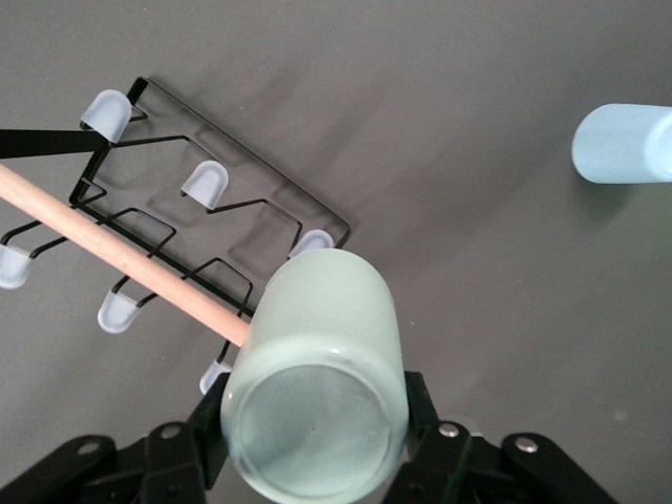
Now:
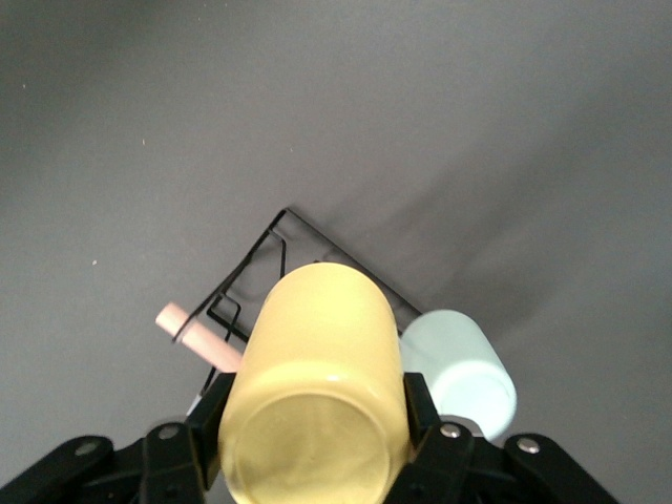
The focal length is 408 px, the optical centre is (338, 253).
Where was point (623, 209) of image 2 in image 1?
[512, 73]
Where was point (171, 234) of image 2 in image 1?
[18, 113]
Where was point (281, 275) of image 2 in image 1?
[151, 159]
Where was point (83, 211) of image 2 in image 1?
out of view
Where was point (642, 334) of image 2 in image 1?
[537, 210]
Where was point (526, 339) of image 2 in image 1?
[420, 219]
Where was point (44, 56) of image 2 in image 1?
out of view
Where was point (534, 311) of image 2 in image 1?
[427, 188]
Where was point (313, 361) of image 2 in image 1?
moved
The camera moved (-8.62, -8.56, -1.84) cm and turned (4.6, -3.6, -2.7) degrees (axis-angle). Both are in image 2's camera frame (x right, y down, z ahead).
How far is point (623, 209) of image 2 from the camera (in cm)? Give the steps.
Same point in image 1: (512, 73)
Lens distortion: small
Corrected for the turn = (512, 73) rotated by (-4.6, 3.6, 2.7) degrees = (545, 115)
Shift in y = 115 − 209 = -94 px
Pixels from centre = 115 − 253 = -138 px
Depth = (focal length × move down − pixels from centre × move ahead) ÷ shift = (408 × (-8.56) − (-138) × (-1.84)) ÷ (-94) = (-3492.48 − 253.92) ÷ (-94) = -3746.4 ÷ (-94) = 39.9 cm
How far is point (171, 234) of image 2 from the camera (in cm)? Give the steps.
Same point in image 1: (18, 113)
Lens distortion: small
Corrected for the turn = (18, 113) rotated by (-4.6, 3.6, 2.7) degrees = (70, 141)
Shift in x = 70 − 171 = -101 px
Pixels from centre = 70 − 338 = -268 px
Depth = (focal length × move right − pixels from centre × move ahead) ÷ shift = (408 × (-8.62) − (-268) × (-1.84)) ÷ (-101) = (-3516.96 − 493.12) ÷ (-101) = -4010.08 ÷ (-101) = 39.7 cm
